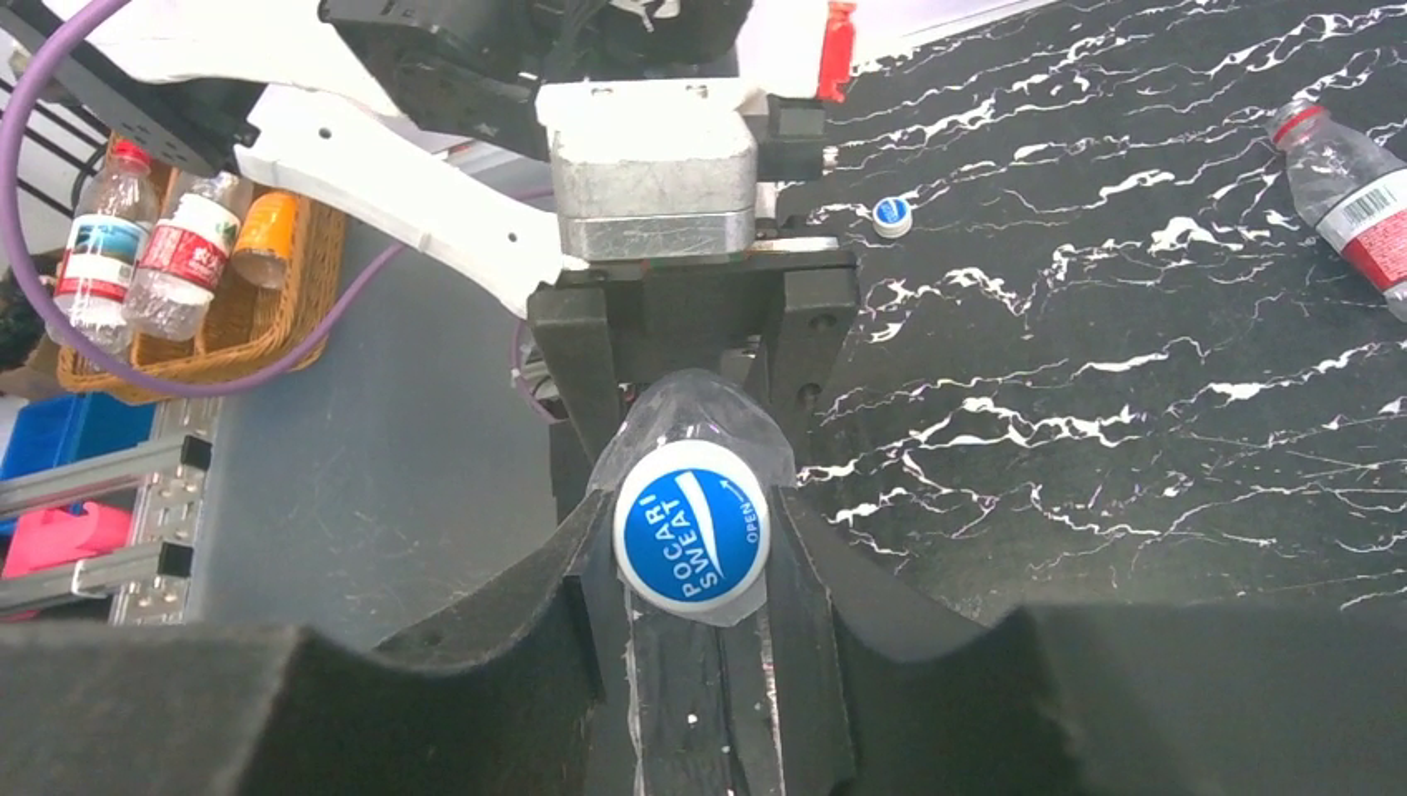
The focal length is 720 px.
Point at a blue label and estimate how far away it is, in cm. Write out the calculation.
Position in the image: (691, 523)
Edges: (692, 470), (692, 601)
Size in the image = 601 - 470 = 131 px
Actual size ≈ 2.3 cm
Distance from the camera = focal length * actual size / size in the image = 720 * 2.3 / 131 = 12.6 cm
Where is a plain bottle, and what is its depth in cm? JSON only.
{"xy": [208, 206], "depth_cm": 67.4}
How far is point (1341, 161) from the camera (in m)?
0.46
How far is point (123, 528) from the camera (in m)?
0.71
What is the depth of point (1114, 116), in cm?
57.1
